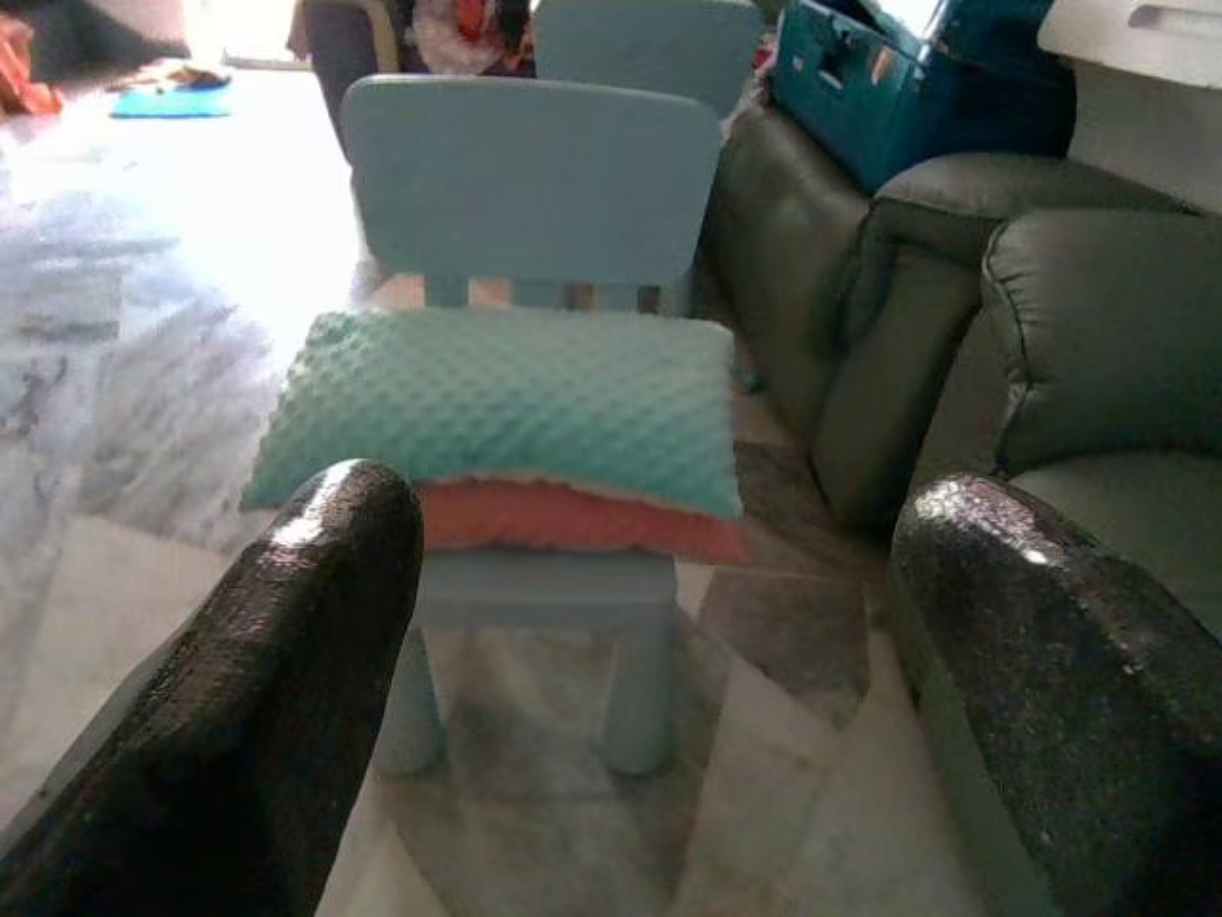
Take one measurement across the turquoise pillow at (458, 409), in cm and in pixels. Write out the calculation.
Actual size ≈ 39.8 cm
Edges: (279, 406), (730, 415)
Size in pixels = √((730 − 279)² + (415 − 406)²) = 451 px
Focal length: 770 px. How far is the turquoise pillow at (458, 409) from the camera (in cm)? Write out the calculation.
Depth = focal length × actual size / size in pixels = 770 × 39.8 / 451 = 68.0 cm
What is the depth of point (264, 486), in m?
0.647
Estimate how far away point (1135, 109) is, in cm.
84.6
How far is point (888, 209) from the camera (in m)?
0.922
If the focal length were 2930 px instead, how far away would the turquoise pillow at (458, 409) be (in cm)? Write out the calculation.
Depth = focal length × actual size / size in pixels = 2930 × 39.8 / 451 = 258.6 cm
